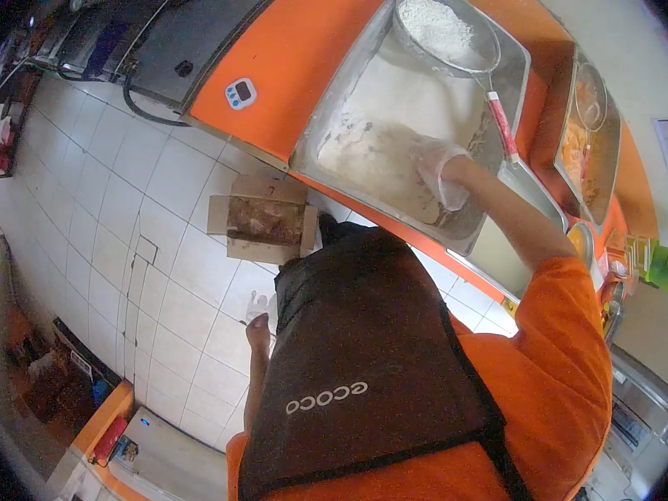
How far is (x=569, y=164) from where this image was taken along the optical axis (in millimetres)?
481

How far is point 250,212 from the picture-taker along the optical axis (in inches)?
44.98

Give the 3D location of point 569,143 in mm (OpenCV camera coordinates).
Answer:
(763, -346, 506)

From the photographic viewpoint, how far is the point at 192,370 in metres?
1.529

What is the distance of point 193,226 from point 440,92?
1411 mm

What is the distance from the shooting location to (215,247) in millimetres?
1385

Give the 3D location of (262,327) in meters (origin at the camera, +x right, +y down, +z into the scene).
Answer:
(-0.198, 0.211, 0.667)

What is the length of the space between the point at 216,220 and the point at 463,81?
3.649ft

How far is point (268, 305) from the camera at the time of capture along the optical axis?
794 mm

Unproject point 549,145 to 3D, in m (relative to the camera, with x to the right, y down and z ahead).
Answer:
(0.643, -0.314, 0.515)

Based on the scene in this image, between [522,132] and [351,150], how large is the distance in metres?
0.483

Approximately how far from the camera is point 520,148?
0.500 meters

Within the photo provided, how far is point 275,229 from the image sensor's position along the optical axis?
3.871 ft

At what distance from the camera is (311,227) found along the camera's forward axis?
43.56 inches

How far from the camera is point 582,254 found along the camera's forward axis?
0.594m
